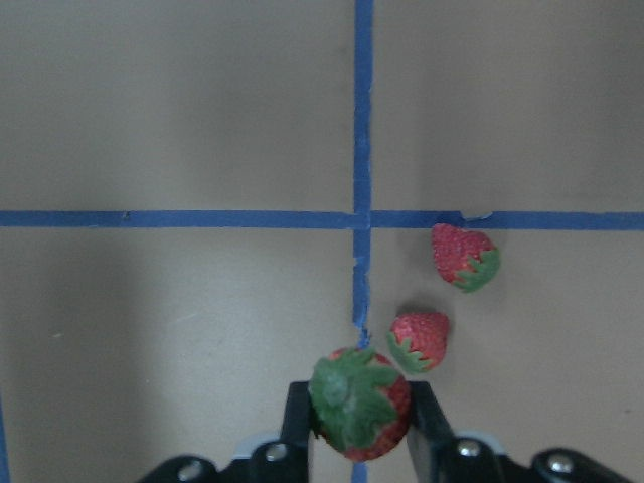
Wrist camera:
How much is the width of the strawberry @ <360, 396> (metres)? Digits only. Answer: 0.029
What's the depth of the strawberry @ <360, 396> in this frame (metres)? Digits only. Answer: 0.130
